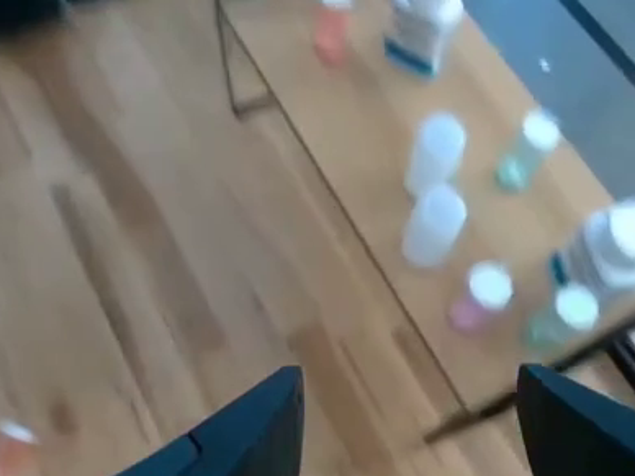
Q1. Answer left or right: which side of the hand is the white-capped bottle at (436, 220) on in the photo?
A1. right

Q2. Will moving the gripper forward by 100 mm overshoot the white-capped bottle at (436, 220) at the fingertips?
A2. Nope.

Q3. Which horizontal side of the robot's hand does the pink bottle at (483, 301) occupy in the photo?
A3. right

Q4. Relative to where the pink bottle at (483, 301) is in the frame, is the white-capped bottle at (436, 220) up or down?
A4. up

